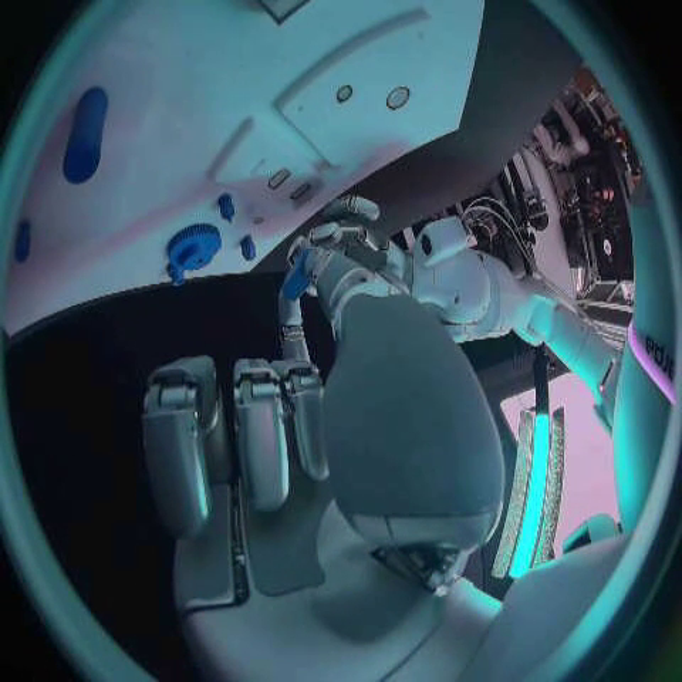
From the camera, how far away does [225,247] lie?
22.4 centimetres

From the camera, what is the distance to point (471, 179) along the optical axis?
0.33 m

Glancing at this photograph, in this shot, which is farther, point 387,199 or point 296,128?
point 387,199

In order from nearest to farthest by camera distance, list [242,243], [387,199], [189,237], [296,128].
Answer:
[296,128] → [189,237] → [242,243] → [387,199]

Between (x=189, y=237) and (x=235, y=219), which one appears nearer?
(x=189, y=237)

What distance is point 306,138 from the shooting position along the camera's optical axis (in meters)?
0.12

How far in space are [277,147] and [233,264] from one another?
205 mm

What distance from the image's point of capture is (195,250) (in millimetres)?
163

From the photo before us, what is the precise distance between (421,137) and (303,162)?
0.15 meters

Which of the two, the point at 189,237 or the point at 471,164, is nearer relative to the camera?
the point at 189,237

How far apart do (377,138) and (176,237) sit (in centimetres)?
21.8

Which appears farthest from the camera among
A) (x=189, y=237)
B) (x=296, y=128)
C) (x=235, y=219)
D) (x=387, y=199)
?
(x=387, y=199)

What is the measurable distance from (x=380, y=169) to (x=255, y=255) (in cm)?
19.6

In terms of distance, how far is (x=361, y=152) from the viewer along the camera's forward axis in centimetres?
16.8

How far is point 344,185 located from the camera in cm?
22.4

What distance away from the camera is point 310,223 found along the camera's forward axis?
29.2 centimetres

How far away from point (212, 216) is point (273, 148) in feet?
0.29

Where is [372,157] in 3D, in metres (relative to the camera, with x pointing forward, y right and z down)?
(0.183, 0.044, -0.170)

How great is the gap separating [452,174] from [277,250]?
14.32 inches

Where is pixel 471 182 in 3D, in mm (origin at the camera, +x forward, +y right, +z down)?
(341, 333, -310)

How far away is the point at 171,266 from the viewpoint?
169mm

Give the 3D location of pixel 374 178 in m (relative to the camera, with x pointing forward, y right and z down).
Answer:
(0.236, 0.056, -0.185)

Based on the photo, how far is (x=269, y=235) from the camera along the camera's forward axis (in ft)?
0.86
